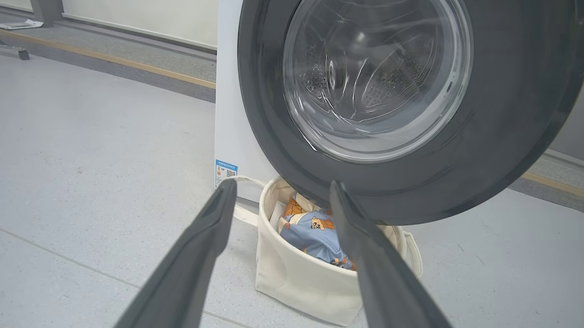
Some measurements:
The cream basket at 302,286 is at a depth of 18.6 inches.
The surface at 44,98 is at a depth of 40.2 inches.
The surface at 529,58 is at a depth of 13.0 inches.
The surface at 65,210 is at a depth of 24.3 inches.
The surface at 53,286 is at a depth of 18.5 inches.
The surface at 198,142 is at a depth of 38.6 inches.
